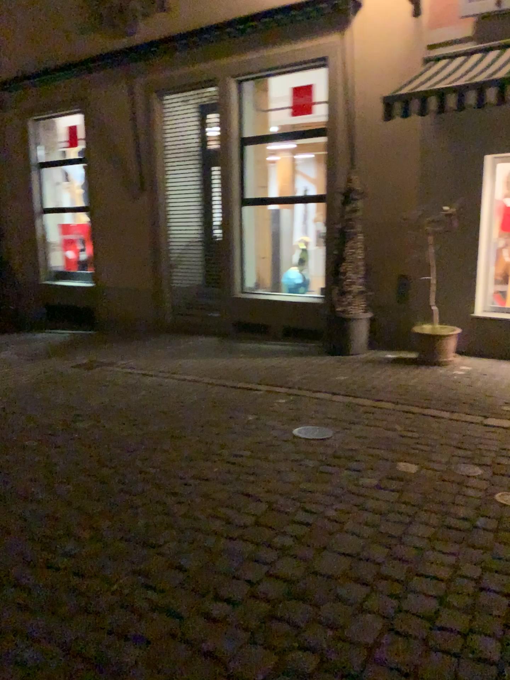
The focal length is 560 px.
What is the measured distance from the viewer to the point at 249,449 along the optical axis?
3818mm

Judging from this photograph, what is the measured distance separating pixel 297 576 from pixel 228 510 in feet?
2.23

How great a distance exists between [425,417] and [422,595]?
241 centimetres

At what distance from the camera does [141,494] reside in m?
3.11

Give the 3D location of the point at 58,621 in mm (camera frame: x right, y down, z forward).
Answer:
(-711, 1052, 2039)

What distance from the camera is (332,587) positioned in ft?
7.37

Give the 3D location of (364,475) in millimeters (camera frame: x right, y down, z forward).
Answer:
(662, 860, 3373)

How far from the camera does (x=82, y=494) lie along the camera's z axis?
3.11 m

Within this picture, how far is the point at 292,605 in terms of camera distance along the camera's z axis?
2.13 meters

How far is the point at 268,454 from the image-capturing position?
3721 mm

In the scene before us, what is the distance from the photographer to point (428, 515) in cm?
289

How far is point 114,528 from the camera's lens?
2715 mm

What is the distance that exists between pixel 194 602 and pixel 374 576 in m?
0.75

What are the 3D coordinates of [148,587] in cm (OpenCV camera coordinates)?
(-42, 102, 224)

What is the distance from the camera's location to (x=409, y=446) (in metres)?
3.88

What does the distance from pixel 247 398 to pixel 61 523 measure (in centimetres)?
235
